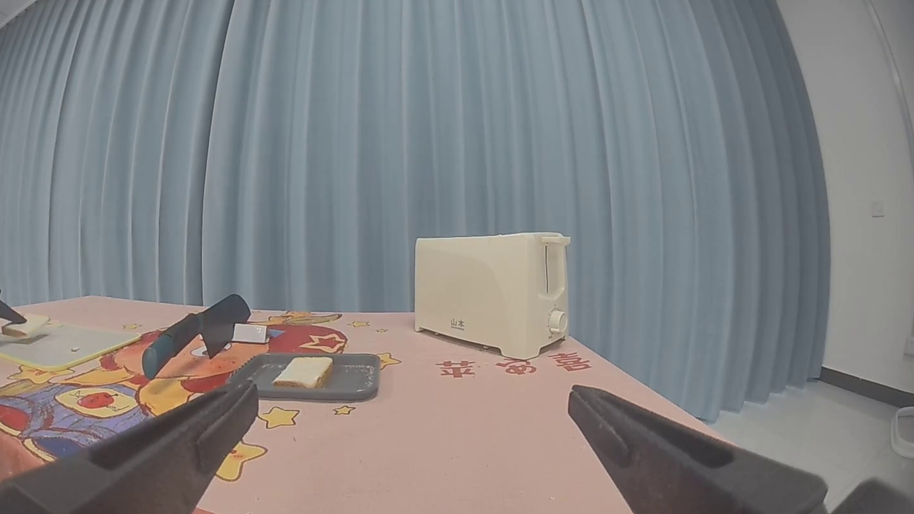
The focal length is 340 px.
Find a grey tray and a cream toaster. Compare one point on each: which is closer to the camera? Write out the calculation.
Grey tray: pixel (354, 381), depth ≈ 33.1 cm
Cream toaster: pixel (495, 292), depth ≈ 42.0 cm
Comparison: 33.1 < 42.0
Closer to the camera: grey tray
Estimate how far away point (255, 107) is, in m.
1.228
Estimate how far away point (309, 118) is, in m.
1.222
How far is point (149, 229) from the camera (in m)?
1.239
